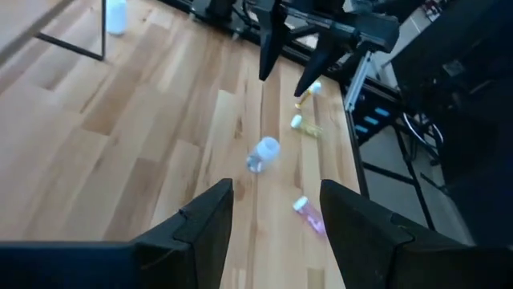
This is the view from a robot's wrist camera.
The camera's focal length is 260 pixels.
TCP approach offset of the small white-capped bottle at pixel (307, 128): 43.0cm
the small white-capped bottle at pixel (307, 128) left/right from fingers: right by 9.1cm
